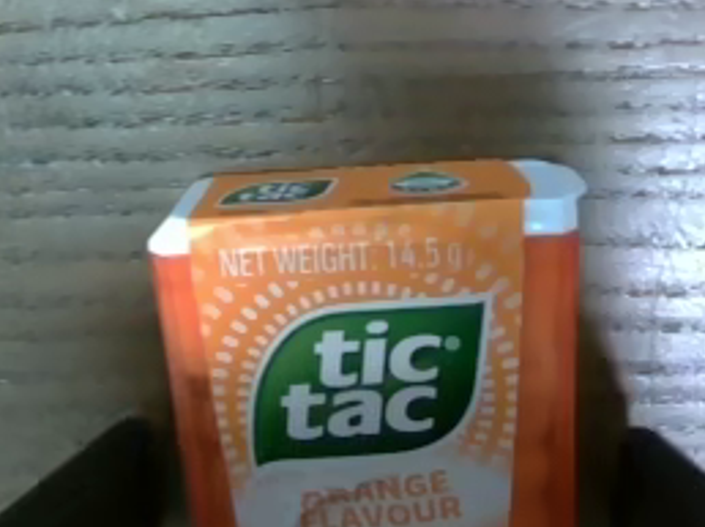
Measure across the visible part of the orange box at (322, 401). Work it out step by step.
Actual size ≈ 3.7 cm
Opposite edges: (176, 401), (572, 401)
Size in the image = 572 - 176 = 396 px
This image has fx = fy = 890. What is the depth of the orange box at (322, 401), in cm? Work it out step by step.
Depth = focal length · actual size / size in the image = 890 · 3.7 / 396 = 8.3 cm
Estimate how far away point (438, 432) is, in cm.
8.2
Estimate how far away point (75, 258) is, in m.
0.09
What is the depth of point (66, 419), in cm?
9.8
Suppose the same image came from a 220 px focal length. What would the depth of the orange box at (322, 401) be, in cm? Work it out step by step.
Depth = focal length · actual size / size in the image = 220 · 3.7 / 396 = 2.1 cm
